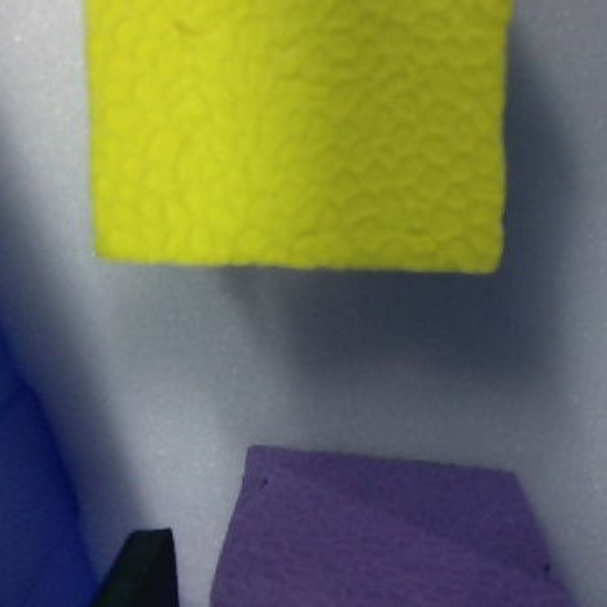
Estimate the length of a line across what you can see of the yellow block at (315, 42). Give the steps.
Real size: about 5.8 cm
Endpoints: (86, 35), (506, 48)
Size in pixels = sqrt((506 - 86)^2 + (48 - 35)^2) = 420 px
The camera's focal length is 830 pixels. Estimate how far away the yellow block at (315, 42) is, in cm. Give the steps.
Distance = focal length * real size / size in pixels = 830 * 5.8 / 420 = 11.5 cm
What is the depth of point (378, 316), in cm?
18.9
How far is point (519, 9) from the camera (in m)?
0.17
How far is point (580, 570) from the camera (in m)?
0.20
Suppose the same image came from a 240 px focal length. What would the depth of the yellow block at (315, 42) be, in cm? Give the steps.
Distance = focal length * real size / size in pixels = 240 * 5.8 / 420 = 3.3 cm
